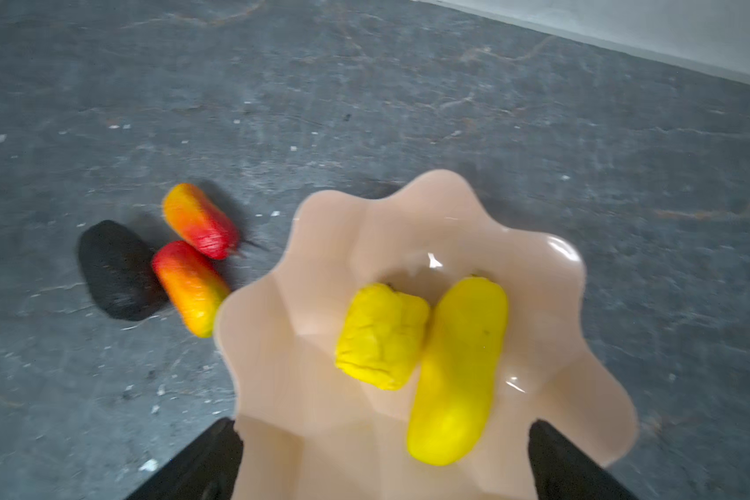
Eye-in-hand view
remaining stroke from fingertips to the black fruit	15.8 cm.
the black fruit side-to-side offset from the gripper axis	Left 22.0 cm.
